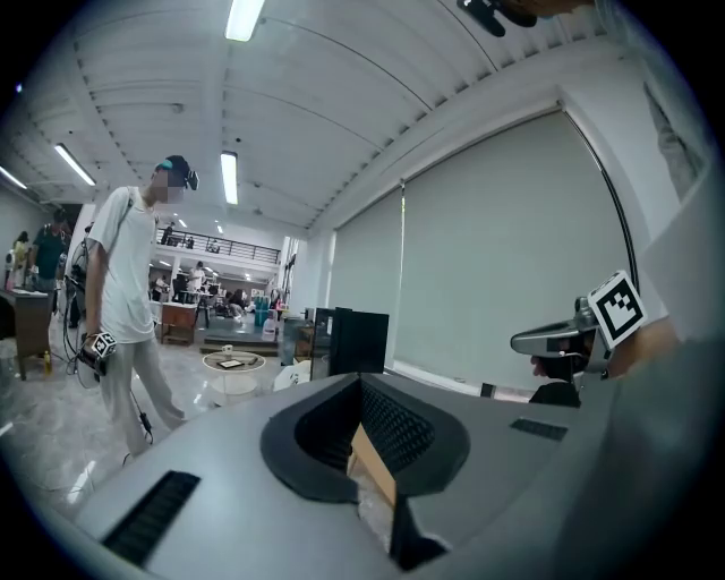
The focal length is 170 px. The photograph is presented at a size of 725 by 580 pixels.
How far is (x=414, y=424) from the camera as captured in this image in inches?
2.47

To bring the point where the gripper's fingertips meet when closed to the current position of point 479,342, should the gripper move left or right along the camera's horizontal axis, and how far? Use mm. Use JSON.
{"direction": "right", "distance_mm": 803}

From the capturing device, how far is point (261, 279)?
17.157ft

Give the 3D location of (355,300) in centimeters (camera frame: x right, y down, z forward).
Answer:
(-4.3, 11.4, 229.8)

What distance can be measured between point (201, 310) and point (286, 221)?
112.24 inches

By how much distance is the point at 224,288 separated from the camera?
462.9 centimetres

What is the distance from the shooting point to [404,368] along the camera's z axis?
1.64 metres

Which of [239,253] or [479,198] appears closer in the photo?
[479,198]

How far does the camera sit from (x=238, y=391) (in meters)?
1.24

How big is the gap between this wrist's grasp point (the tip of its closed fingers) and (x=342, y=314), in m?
0.85

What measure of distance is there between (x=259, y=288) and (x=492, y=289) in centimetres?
599.1

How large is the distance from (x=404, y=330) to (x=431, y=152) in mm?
1758

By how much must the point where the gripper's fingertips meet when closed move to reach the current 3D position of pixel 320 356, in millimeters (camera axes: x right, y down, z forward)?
(-257, 364, 957)

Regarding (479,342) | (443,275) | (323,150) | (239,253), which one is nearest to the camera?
(479,342)

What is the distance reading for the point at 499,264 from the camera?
3.107 ft

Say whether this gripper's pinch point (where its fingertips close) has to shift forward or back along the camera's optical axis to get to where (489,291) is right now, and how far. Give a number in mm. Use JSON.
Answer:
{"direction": "forward", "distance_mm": 871}

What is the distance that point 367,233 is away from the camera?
2.29m

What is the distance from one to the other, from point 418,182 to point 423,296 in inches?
48.58

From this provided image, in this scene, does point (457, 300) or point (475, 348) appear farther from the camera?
point (457, 300)

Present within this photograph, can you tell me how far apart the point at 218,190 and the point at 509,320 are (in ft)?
13.93

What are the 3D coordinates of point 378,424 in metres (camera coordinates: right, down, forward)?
(0.012, 0.075, 0.083)

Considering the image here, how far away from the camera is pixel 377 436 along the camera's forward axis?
0.08 metres

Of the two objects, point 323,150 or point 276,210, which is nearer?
point 323,150

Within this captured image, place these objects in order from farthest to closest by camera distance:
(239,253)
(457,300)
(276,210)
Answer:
(239,253) → (276,210) → (457,300)

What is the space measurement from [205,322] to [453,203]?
4.91 meters

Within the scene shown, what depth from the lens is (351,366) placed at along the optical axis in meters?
0.96

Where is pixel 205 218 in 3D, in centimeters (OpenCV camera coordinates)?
(-324.4, -158.5, 276.3)
